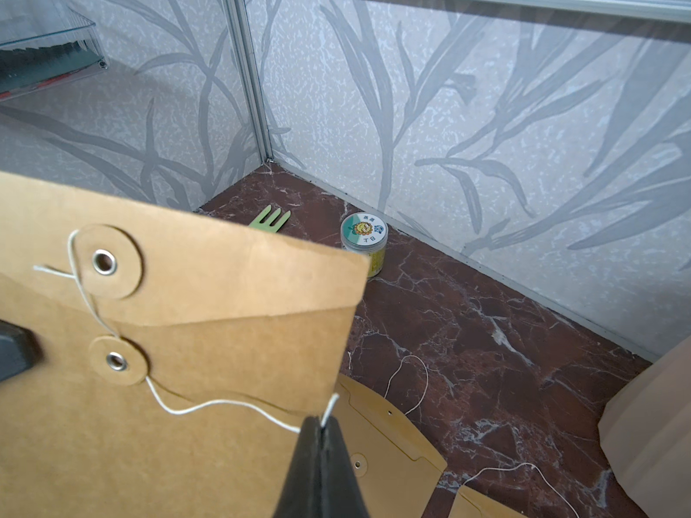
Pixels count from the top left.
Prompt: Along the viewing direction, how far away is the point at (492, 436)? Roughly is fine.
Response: Approximately 0.42 meters.

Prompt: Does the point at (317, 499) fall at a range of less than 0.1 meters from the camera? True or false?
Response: true

